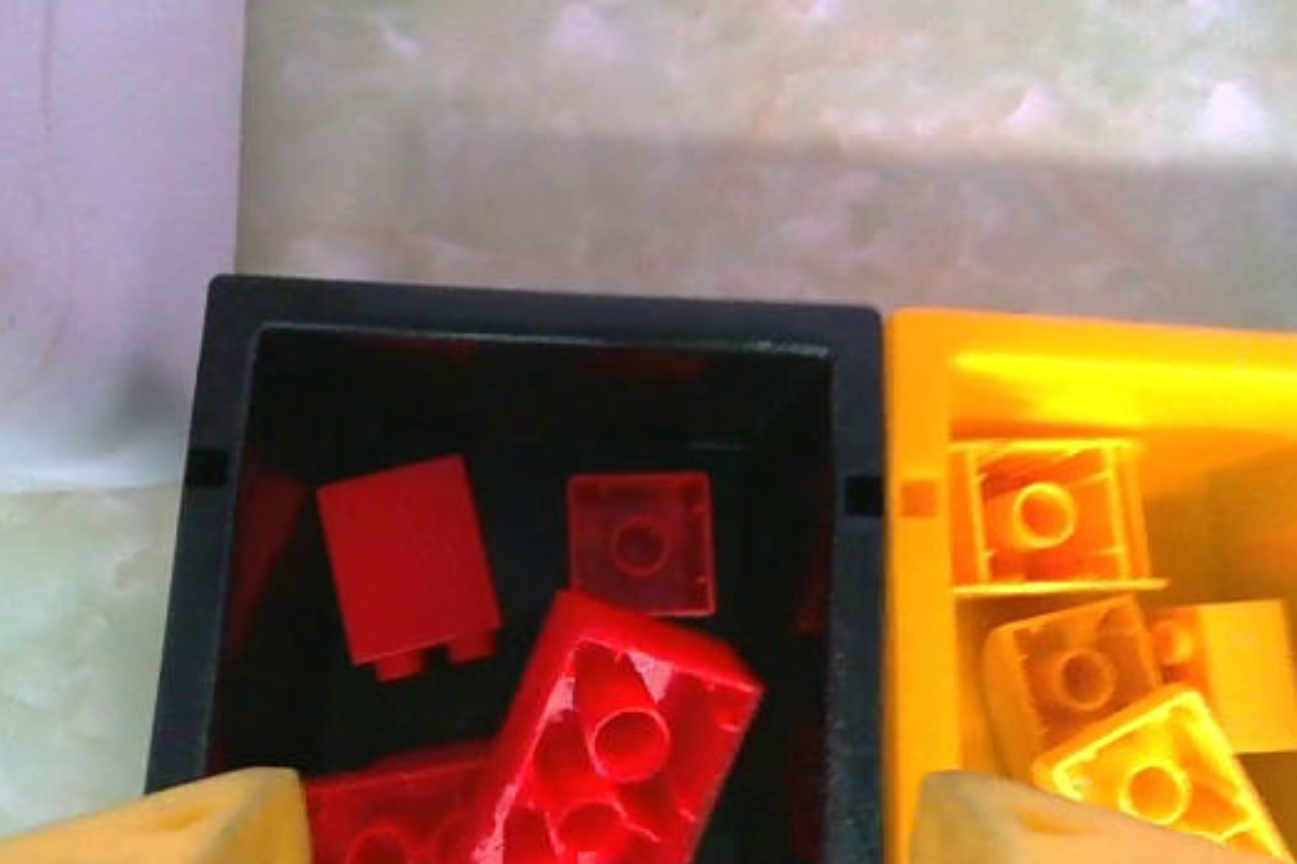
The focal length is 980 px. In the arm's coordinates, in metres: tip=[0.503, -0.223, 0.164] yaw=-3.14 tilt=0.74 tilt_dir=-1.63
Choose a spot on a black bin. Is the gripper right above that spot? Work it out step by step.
Black bin: at (546, 317)
Where the gripper would land: (578, 724)
Gap right in the picture: about -0.008 m
Gap up in the picture: about 0.070 m
Picture right, in the arm's axes = (cos(yaw), sin(yaw)) = (cos(-3.14), sin(-3.14)) = (-1.000, -0.002)
Picture up, in the arm's axes = (-sin(yaw), cos(yaw)) = (0.002, -1.000)
Move = gap right * picture right + gap up * picture up = -0.008 * (-1.000, -0.002) + 0.070 * (0.002, -1.000) = (0.008, -0.070) m
Target = tip + move = (0.503, -0.223) + (0.008, -0.070) = (0.511, -0.293) m
Distance to move = sqrt(0.008^2 + (-0.070)^2) = 0.070 m
Lined up (within 0.02 m)? 0.070 >= 0.02, so no
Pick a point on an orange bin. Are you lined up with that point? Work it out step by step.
Orange bin: at (1116, 342)
Where the gripper would land: (578, 724)
Gap right in the picture: about 0.096 m
Gap up in the picture: about 0.069 m
Picture right, in the arm's axes = (cos(yaw), sin(yaw)) = (cos(-3.14), sin(-3.14)) = (-1.000, -0.002)
Picture up, in the arm's axes = (-sin(yaw), cos(yaw)) = (0.002, -1.000)
Move = gap right * picture right + gap up * picture up = 0.096 * (-1.000, -0.002) + 0.069 * (0.002, -1.000) = (-0.096, -0.069) m
Target = tip + move = (0.503, -0.223) + (-0.096, -0.069) = (0.407, -0.292) m
Distance to move = sqrt((-0.096)^2 + (-0.069)^2) = 0.118 m
Lined up (within 0.02 m)? 0.118 >= 0.02, so no
